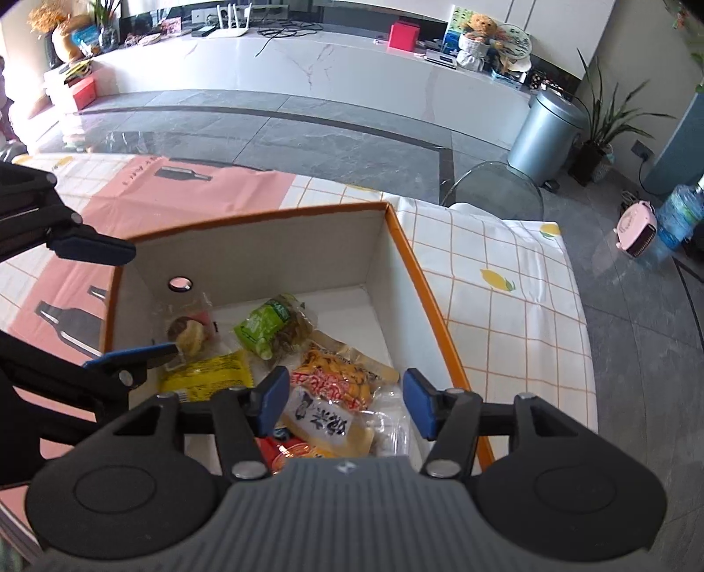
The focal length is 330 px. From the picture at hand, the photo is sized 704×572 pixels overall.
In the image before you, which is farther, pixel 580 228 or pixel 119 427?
pixel 580 228

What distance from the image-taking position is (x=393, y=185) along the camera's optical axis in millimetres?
1073

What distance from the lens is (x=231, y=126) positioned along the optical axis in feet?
3.868

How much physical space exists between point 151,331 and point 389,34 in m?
1.723

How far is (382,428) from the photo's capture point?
238 mm

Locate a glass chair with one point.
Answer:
(497, 185)

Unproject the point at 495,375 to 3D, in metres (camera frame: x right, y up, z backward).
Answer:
(0.150, -0.081, -0.304)

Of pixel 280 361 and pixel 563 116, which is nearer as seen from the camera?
pixel 280 361

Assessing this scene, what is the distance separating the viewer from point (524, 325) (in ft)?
1.119

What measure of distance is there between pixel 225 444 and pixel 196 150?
130.3cm

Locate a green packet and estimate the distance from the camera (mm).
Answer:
(269, 326), 263 mm

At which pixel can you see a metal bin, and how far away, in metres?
[550,128], 1.014 metres

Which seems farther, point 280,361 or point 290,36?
point 290,36

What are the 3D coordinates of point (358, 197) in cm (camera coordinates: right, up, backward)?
(1.4, 12.7, -41.2)

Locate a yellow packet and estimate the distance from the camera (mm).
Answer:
[207, 376], 254 mm

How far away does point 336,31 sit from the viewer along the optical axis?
1.264 m

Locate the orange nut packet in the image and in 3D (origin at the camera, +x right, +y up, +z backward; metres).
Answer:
(335, 379), at (-0.010, -0.063, -0.245)

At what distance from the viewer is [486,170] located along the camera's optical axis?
1.090 m

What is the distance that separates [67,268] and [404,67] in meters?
1.414

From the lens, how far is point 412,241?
382mm

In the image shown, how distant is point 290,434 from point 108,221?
366 mm

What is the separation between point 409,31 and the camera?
1.122 metres

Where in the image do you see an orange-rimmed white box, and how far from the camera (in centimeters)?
[414,264], 22.2 centimeters
